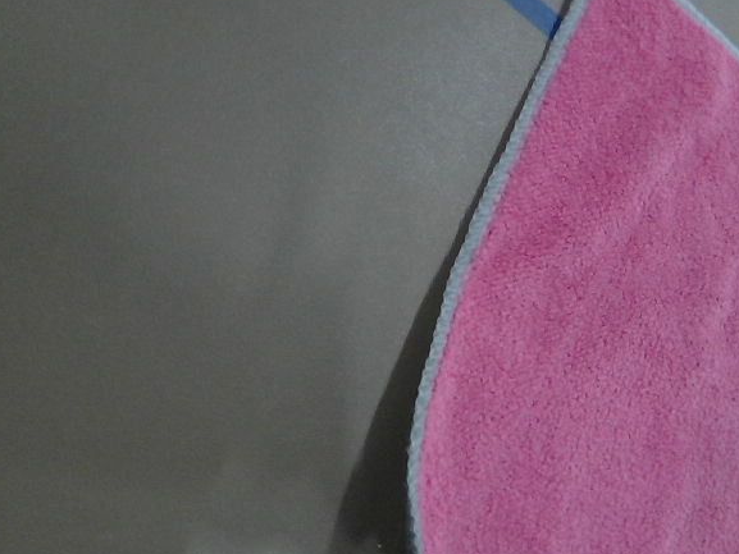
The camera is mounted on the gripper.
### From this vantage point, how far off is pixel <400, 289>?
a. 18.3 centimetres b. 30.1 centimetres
a.

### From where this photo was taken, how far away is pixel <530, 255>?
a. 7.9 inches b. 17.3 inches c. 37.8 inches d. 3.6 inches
a.

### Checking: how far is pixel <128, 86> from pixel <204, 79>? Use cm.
1.9 centimetres

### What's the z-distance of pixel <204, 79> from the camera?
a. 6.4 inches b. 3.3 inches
a.

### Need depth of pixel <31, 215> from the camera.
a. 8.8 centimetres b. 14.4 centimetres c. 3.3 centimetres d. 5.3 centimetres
b.

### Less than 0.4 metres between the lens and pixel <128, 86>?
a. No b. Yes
b.

